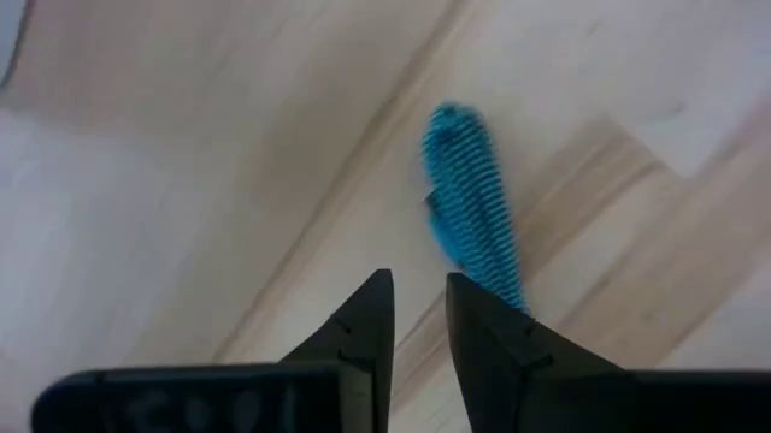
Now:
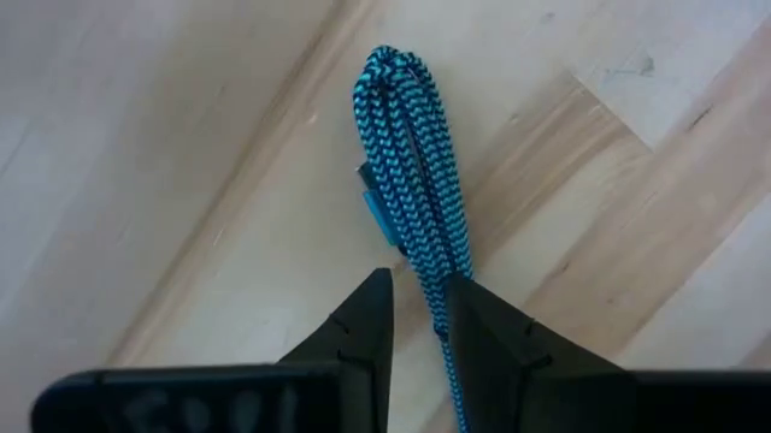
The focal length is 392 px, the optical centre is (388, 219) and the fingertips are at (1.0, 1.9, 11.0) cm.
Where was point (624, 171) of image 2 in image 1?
[658, 200]
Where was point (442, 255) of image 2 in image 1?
[494, 269]
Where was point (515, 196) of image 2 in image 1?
[559, 220]
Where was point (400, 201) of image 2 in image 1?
[460, 225]
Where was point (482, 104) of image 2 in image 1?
[530, 142]
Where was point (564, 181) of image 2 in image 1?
[603, 207]
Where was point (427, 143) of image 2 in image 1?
[482, 178]
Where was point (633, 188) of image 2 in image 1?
[667, 214]
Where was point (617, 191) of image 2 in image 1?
[652, 217]
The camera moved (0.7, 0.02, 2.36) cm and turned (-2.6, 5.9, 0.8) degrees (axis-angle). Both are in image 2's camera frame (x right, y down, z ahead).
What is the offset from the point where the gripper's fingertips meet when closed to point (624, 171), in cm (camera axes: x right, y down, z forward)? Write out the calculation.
Match in image 1: (658, 200)
Lens distortion: small
Without the rotation = (658, 200) rotated by (2.6, -5.9, -0.8) degrees = (603, 181)
Shift in x = 603 - 624 = -21 px
Pixels from centre = 603 - 388 = 215 px
Depth = (focal length × move right - pixels from centre × move ahead) / shift = (392 × 0.7 - 215 × 2.36) / (-21) = (274.4 - 507.4) / (-21) = -233 / (-21) = 11.1 cm
Right of the camera = (x - centre x) × depth / focal length = (624 - 388) × 11.1 / 392 = 6.7 cm
Down from the camera = (y - centre y) × depth / focal length = (171 - 219) × 11.1 / 392 = -1.4 cm
From the fingertips = (right, down, depth) - fingertips = (6.7, -1.4, 11.1) - (1.0, 1.9, 11.0) = (5.7, -3.3, 0.1) cm
Would the fingertips close on that exact spot? no
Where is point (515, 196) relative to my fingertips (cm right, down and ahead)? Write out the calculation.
Match in image 1: (559, 220)
Lens distortion: small
Without the rotation = (559, 220) rotated by (2.6, -5.9, -0.8) degrees = (513, 200)
Shift in y = 200 - 196 = 4 px, too small to triangulate
Depth by eye ≈ 11.7 cm
Right of the camera = (x - centre x) × depth / focal length = (515 - 388) × 11.7 / 392 = 3.8 cm
Down from the camera = (y - centre y) × depth / focal length = (196 - 219) × 11.7 / 392 = -0.7 cm
From the fingertips = (right, down, depth) - fingertips = (3.8, -0.7, 11.7) - (1.0, 1.9, 11.0) = (2.8, -2.6, 0.7) cm
Would the fingertips close on that exact spot? no
